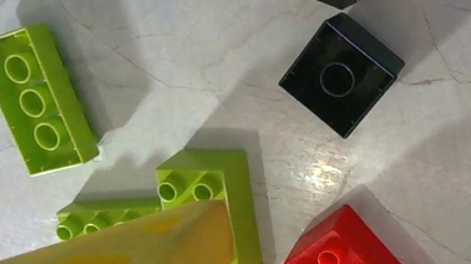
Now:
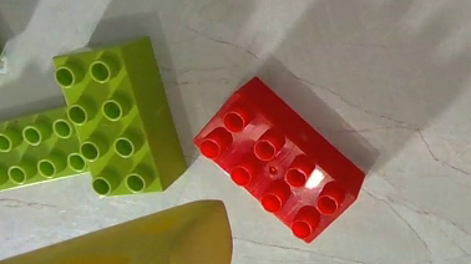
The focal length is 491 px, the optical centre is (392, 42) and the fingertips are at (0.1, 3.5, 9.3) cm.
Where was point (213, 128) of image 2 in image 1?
[302, 256]
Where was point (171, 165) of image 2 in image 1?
out of view
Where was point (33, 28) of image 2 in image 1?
[132, 124]
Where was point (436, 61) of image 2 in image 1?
out of view
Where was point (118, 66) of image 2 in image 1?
[220, 188]
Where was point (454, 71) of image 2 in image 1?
out of view
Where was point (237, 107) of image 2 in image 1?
[333, 246]
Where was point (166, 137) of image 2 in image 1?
[252, 253]
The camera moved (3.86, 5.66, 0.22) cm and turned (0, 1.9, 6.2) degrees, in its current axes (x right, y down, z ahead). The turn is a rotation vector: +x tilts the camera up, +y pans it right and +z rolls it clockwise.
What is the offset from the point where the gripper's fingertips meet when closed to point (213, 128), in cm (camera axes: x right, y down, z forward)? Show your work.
Match in image 1: (302, 256)
Lens distortion: small
Without the rotation = (302, 256) rotated by (0, -1.9, -6.2) degrees = (309, 267)
Disparity in y = 267 - 128 = 139 px
Pixels from centre = 267 - 42 = 225 px
Depth = (focal length · move down - pixels from centre · move ahead) / disparity = (491 · 5.66 - 225 · 0.22) / 139 = (2779.06 - 49.5) / 139 = 2729.56 / 139 = 19.6 cm
Right of the camera = (x - centre x) · depth / focal length = (213 - 392) · 19.6 / 491 = -7.1 cm
Down from the camera = (y - centre y) · depth / focal length = (128 - 42) · 19.6 / 491 = 3.4 cm
Offset = (right, down, depth) - fingertips = (-7.1, 3.4, 19.6) - (0.1, 3.5, 9.3) = (-7.2, -0.1, 10.3) cm
Between the fingers? no
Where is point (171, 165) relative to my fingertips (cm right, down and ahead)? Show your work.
Match in image 1: out of view, so can't triangulate
Depth ≈ 21.1 cm
Right of the camera = (x - centre x) · depth / focal length = (171 - 392) · 21.1 / 491 = -9.5 cm
Down from the camera = (y - centre y) · depth / focal length = (165 - 42) · 21.1 / 491 = 5.3 cm
Offset = (right, down, depth) - fingertips = (-9.5, 5.3, 21.1) - (0.1, 3.5, 9.3) = (-9.6, 1.8, 11.8) cm
Between the fingers? no
